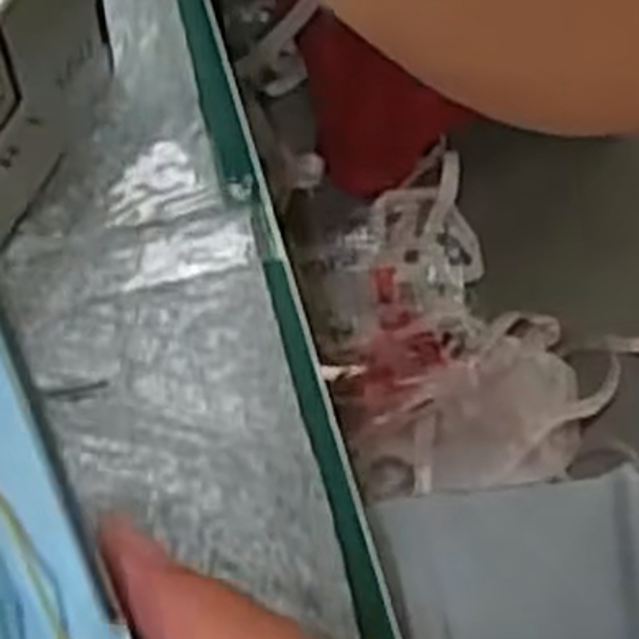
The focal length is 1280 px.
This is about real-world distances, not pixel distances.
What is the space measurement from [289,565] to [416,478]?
765 mm

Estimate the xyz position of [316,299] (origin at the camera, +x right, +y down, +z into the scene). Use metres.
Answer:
(-0.003, -0.017, 1.125)

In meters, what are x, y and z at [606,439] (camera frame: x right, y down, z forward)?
(0.243, 0.101, 1.090)

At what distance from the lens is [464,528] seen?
0.513 metres

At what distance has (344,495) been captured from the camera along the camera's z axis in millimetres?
326

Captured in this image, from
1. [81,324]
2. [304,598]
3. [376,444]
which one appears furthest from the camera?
[376,444]

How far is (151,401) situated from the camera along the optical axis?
1.099ft

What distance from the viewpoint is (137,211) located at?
0.364m

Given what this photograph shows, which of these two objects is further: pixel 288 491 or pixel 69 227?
pixel 69 227

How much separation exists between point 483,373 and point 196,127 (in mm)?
777

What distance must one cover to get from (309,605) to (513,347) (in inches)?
33.20

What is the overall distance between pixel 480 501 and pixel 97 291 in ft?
0.777

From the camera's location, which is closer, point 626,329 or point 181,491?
point 181,491

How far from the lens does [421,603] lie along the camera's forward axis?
48.5 centimetres

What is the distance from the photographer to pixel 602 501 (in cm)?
51.3

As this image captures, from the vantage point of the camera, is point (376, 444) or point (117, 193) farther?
point (376, 444)

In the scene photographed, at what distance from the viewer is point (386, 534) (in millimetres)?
520

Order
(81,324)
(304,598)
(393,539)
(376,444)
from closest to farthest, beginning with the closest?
(304,598)
(81,324)
(393,539)
(376,444)

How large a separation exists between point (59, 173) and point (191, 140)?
39 mm

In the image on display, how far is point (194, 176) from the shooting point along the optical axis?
371 millimetres

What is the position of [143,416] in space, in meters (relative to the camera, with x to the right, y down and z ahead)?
(-0.046, 0.025, 0.333)

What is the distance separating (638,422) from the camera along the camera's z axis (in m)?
1.101

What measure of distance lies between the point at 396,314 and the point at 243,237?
780 mm
